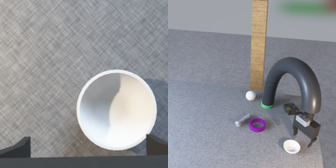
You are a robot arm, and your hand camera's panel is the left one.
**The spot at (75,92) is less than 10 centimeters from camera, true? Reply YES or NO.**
NO

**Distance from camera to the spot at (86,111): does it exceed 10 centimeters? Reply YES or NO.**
YES

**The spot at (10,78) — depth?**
21 centimeters

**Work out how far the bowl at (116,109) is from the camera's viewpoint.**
22 centimeters

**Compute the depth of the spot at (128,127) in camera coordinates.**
21 centimeters

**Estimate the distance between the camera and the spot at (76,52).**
22 centimeters

